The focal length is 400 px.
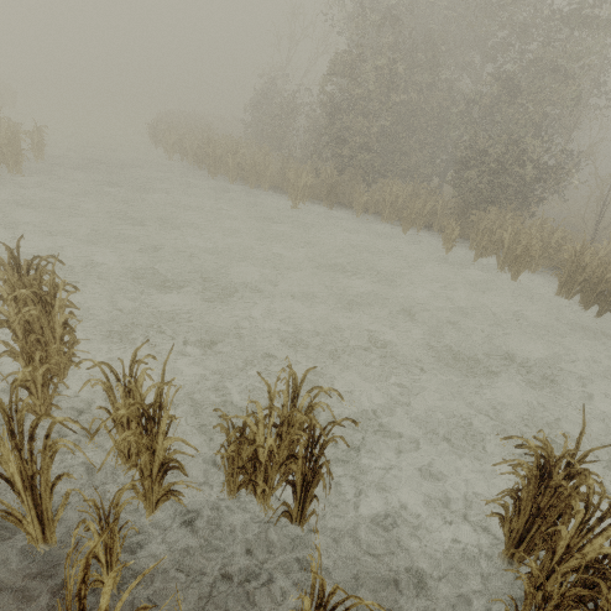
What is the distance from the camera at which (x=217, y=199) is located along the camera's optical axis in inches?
694

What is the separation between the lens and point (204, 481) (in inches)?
188

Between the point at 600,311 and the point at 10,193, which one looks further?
the point at 10,193

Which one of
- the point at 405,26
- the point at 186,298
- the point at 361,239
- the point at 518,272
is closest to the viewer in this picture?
the point at 186,298

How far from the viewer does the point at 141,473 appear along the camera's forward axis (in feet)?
12.3

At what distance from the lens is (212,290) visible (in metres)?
9.71

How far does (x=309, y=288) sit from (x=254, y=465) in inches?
260

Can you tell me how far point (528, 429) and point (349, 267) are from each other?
285 inches

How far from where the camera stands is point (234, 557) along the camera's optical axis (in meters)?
4.01

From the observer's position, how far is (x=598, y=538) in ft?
11.2

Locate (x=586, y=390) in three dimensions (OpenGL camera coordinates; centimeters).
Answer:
(578, -175, -803)

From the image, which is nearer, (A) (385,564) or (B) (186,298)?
(A) (385,564)

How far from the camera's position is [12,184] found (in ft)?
48.4

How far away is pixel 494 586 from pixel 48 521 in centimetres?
459

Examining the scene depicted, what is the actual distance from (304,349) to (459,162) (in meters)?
13.8

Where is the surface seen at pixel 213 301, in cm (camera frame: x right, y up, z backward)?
(-213, 9, -918)

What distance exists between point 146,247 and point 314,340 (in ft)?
20.5

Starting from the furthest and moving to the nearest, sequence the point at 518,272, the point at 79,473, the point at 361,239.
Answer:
the point at 361,239 → the point at 518,272 → the point at 79,473

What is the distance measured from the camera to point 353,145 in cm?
1877

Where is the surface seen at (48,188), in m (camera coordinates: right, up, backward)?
(-9.62, 4.36, -15.09)

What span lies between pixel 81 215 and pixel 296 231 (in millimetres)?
7273

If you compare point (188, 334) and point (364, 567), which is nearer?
point (364, 567)
